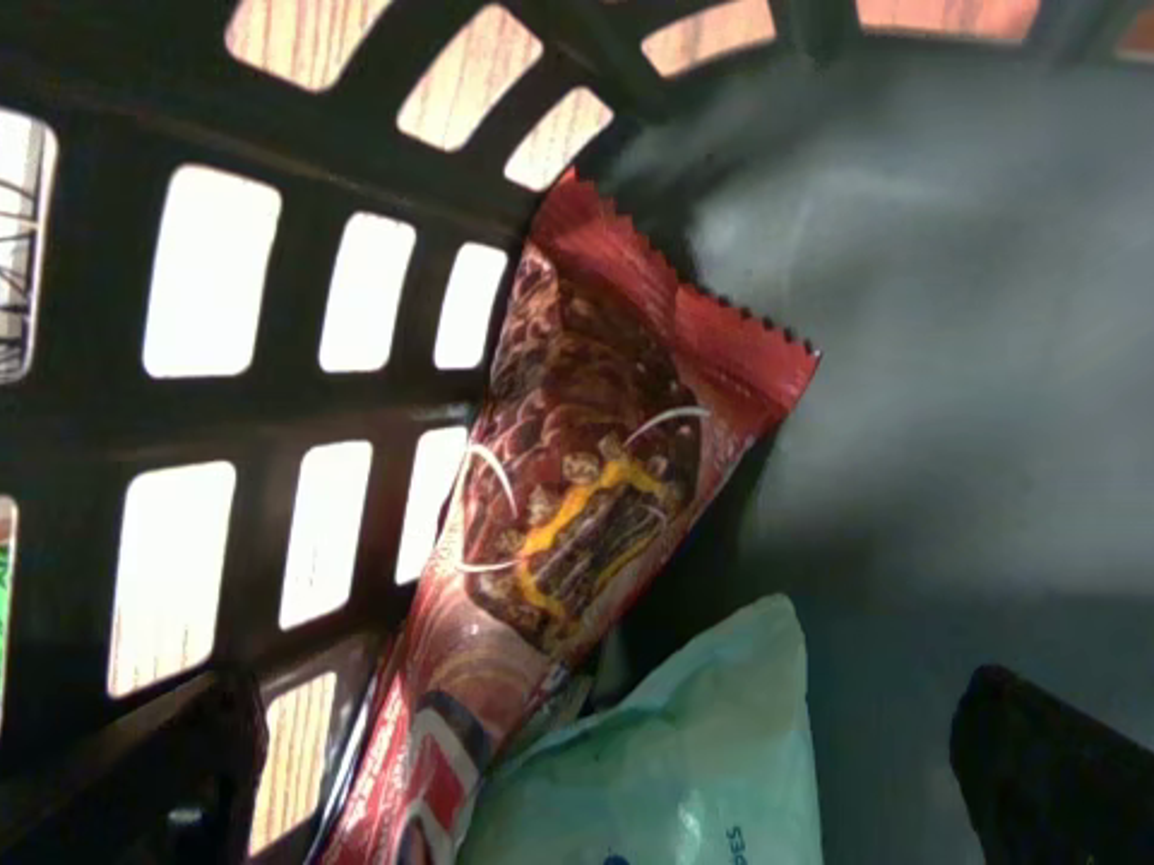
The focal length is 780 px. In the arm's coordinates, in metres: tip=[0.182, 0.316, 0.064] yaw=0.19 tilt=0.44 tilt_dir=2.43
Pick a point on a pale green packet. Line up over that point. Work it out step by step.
Pale green packet: at (686, 758)
Where the gripper would land: (677, 586)
Gap right in the image ~ 0.007 m
Gap up in the image ~ -0.020 m
Image right, in the arm's axes = (cos(yaw), sin(yaw)) = (cos(0.19), sin(0.19)) = (0.982, 0.189)
Image up, in the arm's axes = (-sin(yaw), cos(yaw)) = (-0.189, 0.982)
Move = gap right * image right + gap up * image up = 0.007 * (0.982, 0.189) + (-0.020) * (-0.189, 0.982) = (0.011, -0.018) m
New position = tip + move = (0.182, 0.316) + (0.011, -0.018) = (0.193, 0.298) m
Length of the move = sqrt(0.011**2 + (-0.018)**2) = 0.021 m
Lined up to begin with (within 0.02 m)? 0.021 >= 0.02, so no
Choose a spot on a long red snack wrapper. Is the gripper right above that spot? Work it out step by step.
Long red snack wrapper: at (578, 520)
Where the gripper would land: (677, 586)
Gap right in the image ~ -0.012 m
Gap up in the image ~ 0.016 m
Image right, in the arm's axes = (cos(yaw), sin(yaw)) = (cos(0.19), sin(0.19)) = (0.982, 0.189)
Image up, in the arm's axes = (-sin(yaw), cos(yaw)) = (-0.189, 0.982)
Move = gap right * image right + gap up * image up = -0.012 * (0.982, 0.189) + 0.016 * (-0.189, 0.982) = (-0.015, 0.013) m
New position = tip + move = (0.182, 0.316) + (-0.015, 0.013) = (0.167, 0.329) m
Length of the move = sqrt((-0.015)**2 + 0.013**2) = 0.01985 m
Lined up (within 0.02 m)? 0.01985 < 0.02, so yes
